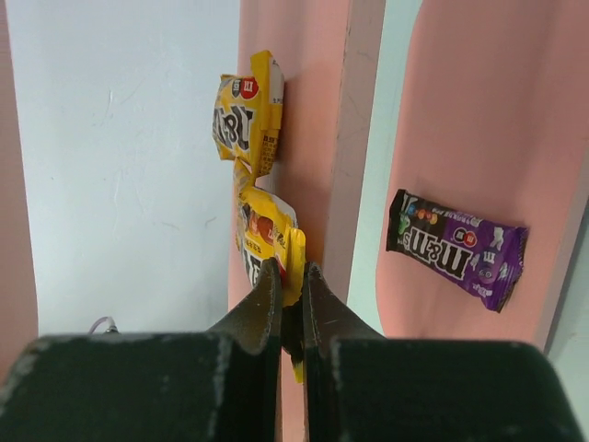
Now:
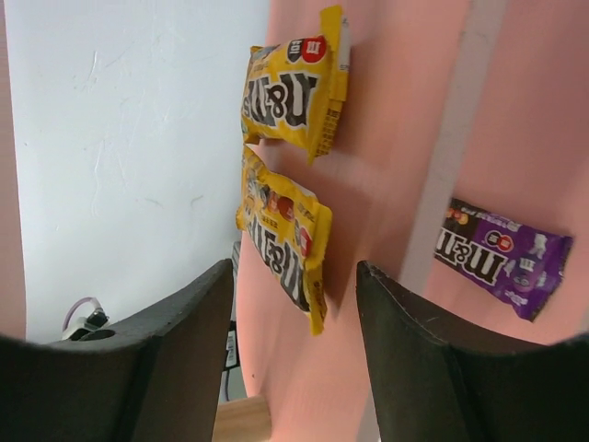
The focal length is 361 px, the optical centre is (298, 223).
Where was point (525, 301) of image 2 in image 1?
[490, 292]
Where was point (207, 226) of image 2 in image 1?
[222, 245]
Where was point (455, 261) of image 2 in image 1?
[429, 260]
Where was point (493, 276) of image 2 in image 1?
[462, 271]
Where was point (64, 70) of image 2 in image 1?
[84, 109]
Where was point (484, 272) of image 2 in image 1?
[454, 267]
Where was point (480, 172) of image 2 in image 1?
[447, 174]
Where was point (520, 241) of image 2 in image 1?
[482, 236]
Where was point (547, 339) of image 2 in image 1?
[514, 328]
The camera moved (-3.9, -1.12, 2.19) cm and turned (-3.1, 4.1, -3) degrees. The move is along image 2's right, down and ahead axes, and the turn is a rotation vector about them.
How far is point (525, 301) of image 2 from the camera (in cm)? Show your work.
Same point in image 1: (490, 292)
Lens distortion: small
With the camera's turn undone = (490, 292) rotated by (3.1, -4.1, 3) degrees = (453, 279)
Disparity in x = 453 - 525 = -72 px
Pixels from centre = 453 - 298 = 155 px
Depth = (focal length · move right - pixels from centre · move ahead) / disparity = (361 · (-3.9) - 155 · 2.19) / (-72) = (-1407.9 - 339.45) / (-72) = -1747.35 / (-72) = 24.3 cm
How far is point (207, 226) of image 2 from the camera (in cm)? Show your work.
Same point in image 1: (222, 245)
Lens distortion: small
With the camera's turn undone = (222, 245) rotated by (3.1, -4.1, 3) degrees = (194, 221)
Disparity in x = 194 - 207 = -13 px
Pixels from centre = 194 - 298 = -104 px
Depth = (focal length · move right - pixels from centre · move ahead) / disparity = (361 · (-3.9) - (-104) · 2.19) / (-13) = (-1407.9 - (-227.76)) / (-13) = -1180.14 / (-13) = 90.8 cm
